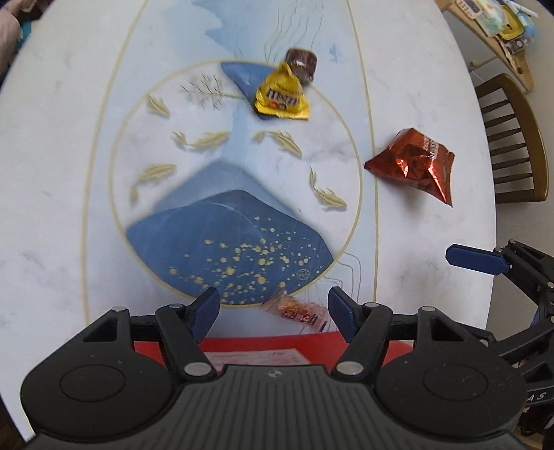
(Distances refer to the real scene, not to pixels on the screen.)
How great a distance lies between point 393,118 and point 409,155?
87 mm

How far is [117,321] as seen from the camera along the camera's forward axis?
0.081 m

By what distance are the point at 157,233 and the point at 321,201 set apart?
6.10 inches

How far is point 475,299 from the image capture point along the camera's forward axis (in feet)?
1.053

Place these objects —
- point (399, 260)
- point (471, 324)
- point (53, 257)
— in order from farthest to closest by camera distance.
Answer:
point (471, 324)
point (399, 260)
point (53, 257)

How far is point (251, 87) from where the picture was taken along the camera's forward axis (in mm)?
234

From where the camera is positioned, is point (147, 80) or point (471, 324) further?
point (471, 324)

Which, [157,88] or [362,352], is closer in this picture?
[362,352]

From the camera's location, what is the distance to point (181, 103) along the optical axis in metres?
0.214

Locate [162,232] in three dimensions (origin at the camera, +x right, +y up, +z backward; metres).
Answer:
(-0.096, -0.001, -0.208)

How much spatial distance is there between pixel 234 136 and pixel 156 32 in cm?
16.9

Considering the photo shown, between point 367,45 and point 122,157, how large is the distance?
1.137ft

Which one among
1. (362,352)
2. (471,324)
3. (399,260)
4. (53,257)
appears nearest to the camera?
(362,352)

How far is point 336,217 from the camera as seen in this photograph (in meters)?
0.253

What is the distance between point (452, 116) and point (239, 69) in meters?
0.345

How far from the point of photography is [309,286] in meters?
0.242

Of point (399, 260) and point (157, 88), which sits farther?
point (399, 260)

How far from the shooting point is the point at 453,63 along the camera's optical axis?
347 mm

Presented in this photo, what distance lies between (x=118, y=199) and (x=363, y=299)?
10.21 inches

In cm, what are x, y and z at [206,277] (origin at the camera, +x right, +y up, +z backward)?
(-5.8, -4.0, -21.7)

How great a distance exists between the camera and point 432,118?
0.306 meters

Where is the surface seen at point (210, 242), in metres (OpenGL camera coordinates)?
(-0.055, -0.010, -0.219)

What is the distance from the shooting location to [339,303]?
4.69 inches
